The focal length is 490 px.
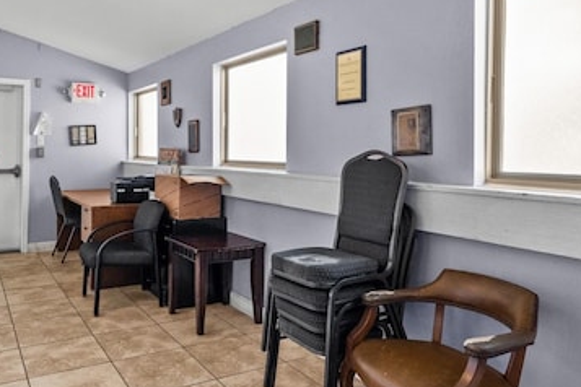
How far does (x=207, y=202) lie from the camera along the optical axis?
3966mm

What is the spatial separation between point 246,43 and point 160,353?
235cm

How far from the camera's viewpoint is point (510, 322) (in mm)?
1965

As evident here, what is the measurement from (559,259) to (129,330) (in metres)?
2.60

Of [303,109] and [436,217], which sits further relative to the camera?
[303,109]

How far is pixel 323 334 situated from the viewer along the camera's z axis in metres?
2.23

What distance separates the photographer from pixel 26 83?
5.39 m

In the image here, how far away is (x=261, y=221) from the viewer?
3.71 metres

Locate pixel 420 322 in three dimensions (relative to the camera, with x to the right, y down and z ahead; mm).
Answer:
(627, 631, 2636)

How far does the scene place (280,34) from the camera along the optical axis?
345cm

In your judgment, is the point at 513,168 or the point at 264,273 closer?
the point at 513,168

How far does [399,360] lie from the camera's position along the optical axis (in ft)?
6.53

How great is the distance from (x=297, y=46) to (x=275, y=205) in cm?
112

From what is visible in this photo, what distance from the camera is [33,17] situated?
15.0ft

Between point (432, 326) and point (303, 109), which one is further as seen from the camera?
point (303, 109)

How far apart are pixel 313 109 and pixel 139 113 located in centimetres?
364

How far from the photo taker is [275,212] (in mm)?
3569

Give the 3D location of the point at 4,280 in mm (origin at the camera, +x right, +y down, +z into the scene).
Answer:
(-2720, 828, 4437)

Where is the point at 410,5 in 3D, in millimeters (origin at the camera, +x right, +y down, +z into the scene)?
(602, -964, 2532)

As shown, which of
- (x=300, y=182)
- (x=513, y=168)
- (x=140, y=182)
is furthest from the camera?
(x=140, y=182)

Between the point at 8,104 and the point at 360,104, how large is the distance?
454 centimetres

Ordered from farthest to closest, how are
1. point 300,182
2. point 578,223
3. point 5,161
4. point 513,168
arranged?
point 5,161
point 300,182
point 513,168
point 578,223

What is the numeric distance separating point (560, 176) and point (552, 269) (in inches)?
15.0
